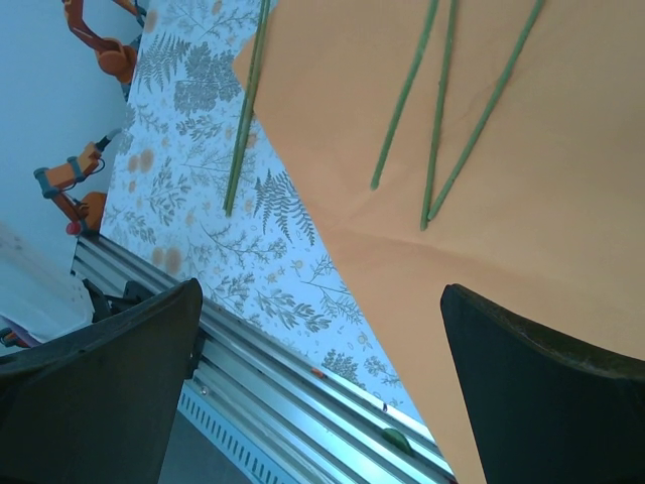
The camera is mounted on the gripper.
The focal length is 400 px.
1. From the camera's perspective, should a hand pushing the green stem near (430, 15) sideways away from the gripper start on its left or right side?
left
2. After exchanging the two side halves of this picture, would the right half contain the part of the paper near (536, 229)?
no
